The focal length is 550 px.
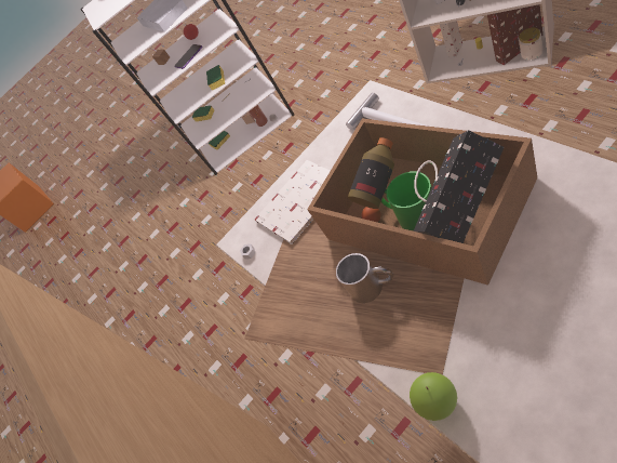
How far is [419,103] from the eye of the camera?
1.387m

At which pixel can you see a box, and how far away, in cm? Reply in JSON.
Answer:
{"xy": [459, 187], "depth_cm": 100.5}

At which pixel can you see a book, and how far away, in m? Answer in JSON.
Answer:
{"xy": [293, 202], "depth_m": 1.358}

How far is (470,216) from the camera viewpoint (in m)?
1.006

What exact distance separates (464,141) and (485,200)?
18.7 centimetres

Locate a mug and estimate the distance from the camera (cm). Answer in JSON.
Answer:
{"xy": [356, 272], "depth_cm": 115.4}

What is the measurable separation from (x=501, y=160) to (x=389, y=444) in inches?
40.58

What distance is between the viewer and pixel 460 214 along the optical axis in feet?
3.294

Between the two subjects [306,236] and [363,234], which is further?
[306,236]

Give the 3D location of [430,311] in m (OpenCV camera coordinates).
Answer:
(0.236, 0.154, 1.058)

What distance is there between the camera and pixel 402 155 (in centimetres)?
128.6

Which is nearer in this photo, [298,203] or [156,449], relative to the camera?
[156,449]

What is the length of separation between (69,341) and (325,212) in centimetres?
55.6

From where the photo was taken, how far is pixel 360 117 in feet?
4.671

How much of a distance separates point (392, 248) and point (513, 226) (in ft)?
0.777

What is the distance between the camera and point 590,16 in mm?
2387

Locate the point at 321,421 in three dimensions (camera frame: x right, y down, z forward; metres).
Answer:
(0.045, 0.653, 1.866)

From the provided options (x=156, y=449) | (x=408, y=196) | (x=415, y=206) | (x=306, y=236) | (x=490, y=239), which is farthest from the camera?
(x=306, y=236)

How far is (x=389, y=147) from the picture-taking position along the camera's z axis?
3.753 ft

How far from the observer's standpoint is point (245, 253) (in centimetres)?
132.5
